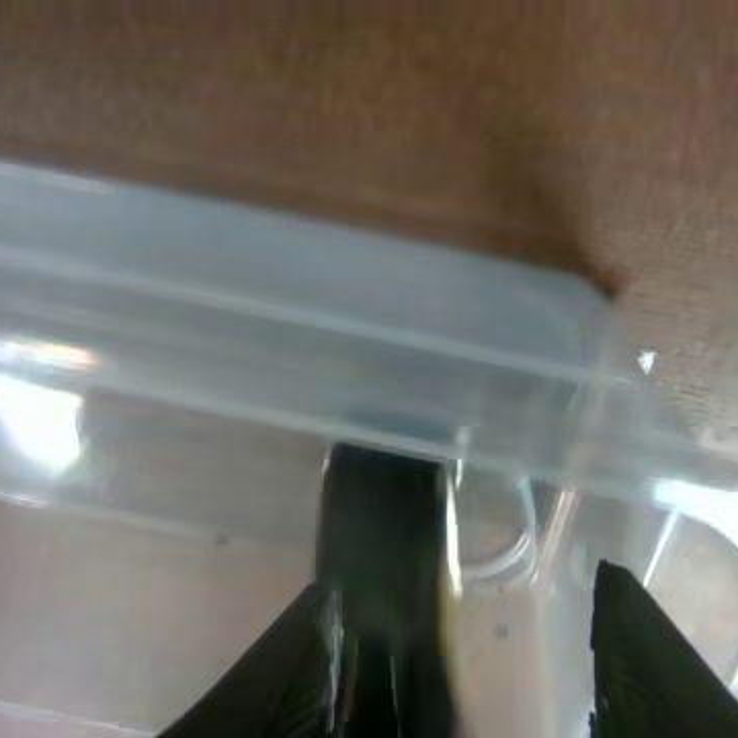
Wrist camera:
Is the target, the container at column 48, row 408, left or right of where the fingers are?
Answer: left
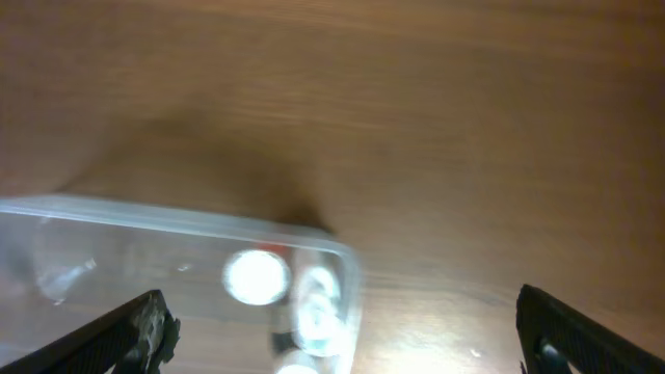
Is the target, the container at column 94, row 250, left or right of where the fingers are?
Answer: left
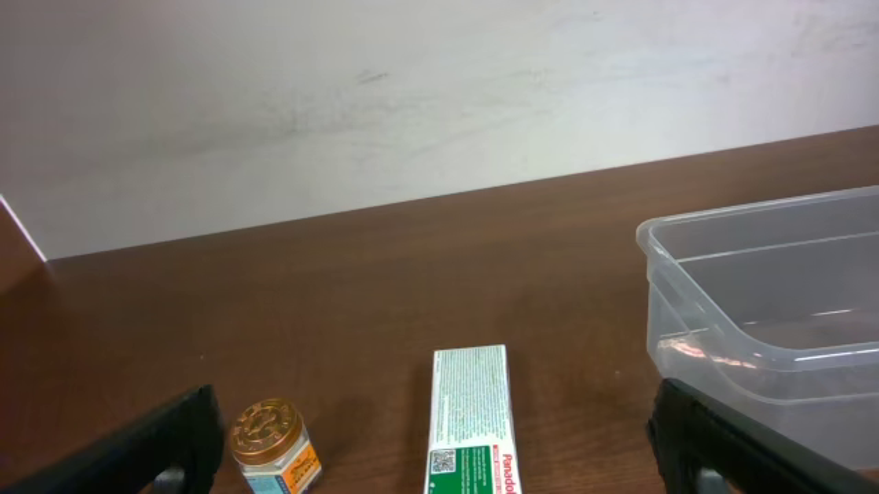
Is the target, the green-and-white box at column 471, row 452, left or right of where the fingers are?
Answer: right
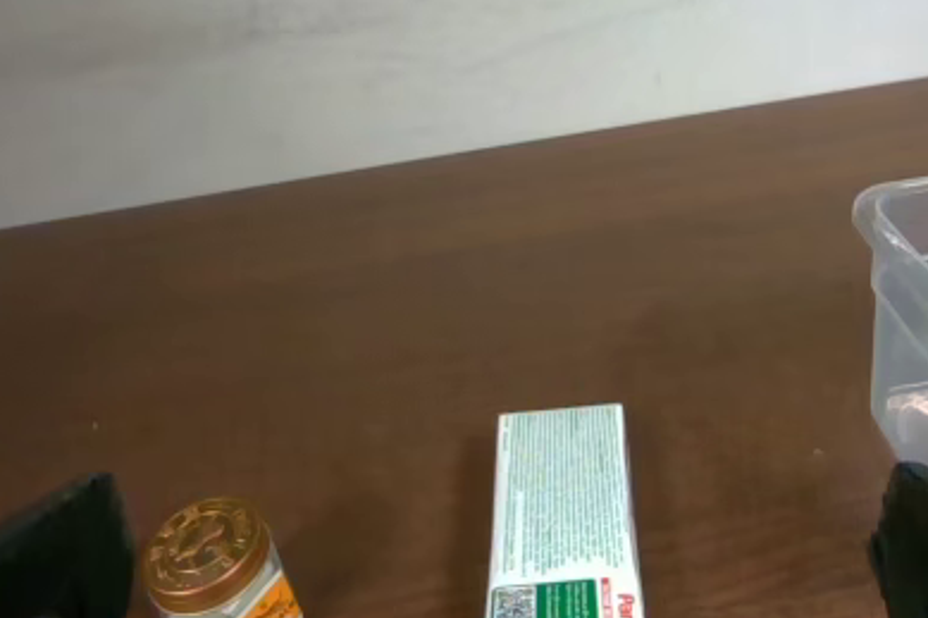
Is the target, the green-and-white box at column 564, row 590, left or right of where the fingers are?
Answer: right
